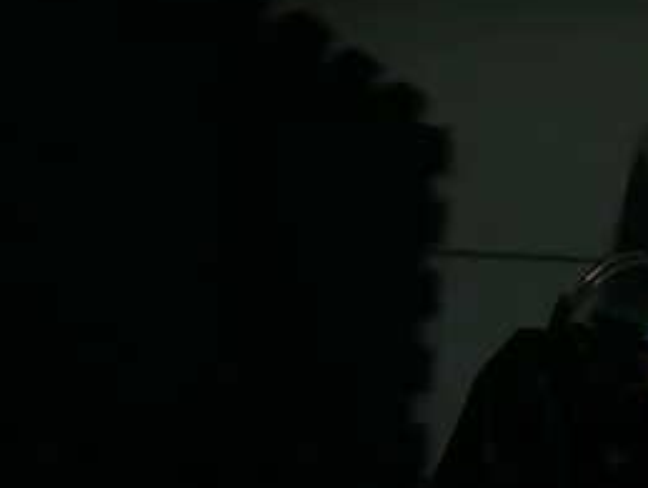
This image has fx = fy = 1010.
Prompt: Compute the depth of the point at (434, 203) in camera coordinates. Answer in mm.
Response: 702 millimetres

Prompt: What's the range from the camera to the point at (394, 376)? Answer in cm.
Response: 62.8 centimetres

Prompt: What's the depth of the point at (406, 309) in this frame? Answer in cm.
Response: 64.5 centimetres

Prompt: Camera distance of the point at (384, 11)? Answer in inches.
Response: 31.0 inches

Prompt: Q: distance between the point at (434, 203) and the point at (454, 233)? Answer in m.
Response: 0.025 metres

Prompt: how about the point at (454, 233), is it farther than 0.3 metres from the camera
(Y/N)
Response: Y

